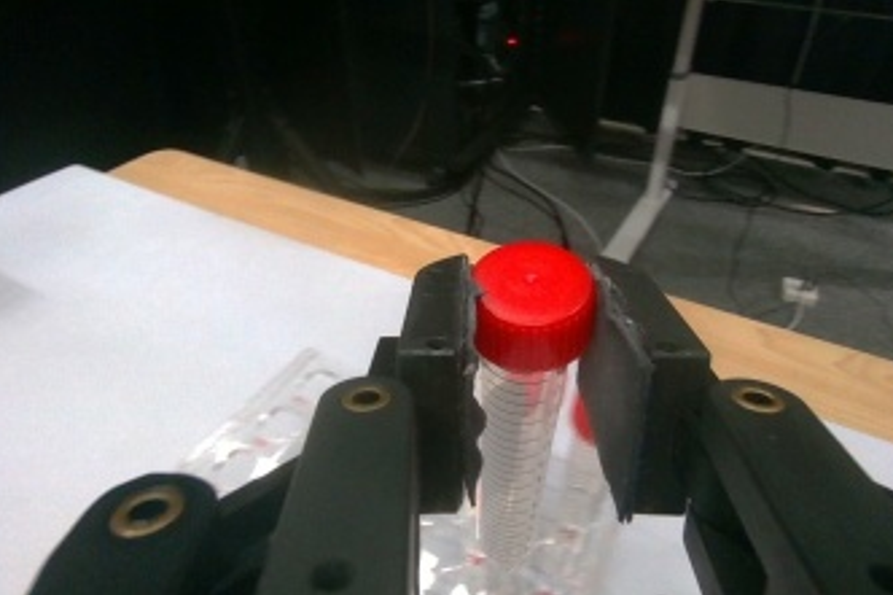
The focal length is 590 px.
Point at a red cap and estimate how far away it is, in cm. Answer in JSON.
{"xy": [536, 305], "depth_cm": 8.1}
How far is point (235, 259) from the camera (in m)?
0.449
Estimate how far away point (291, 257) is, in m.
0.453
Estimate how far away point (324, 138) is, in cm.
159.9
